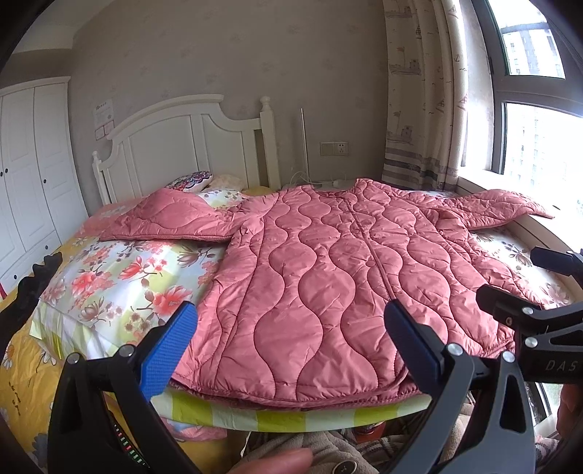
What's the distance to the large pink quilted coat at pixel (x=328, y=263) from the camera position? Tell me briefly.
The depth is 33.8 cm.

Can you see the white headboard?
Yes.

Has the surface at (x=187, y=210) got more than 100 cm of space between it and the camera?
No.

Estimate the real-world distance between the surface at (x=265, y=313) and the surface at (x=306, y=284). Tell me briefly.
I get 7.1 cm.

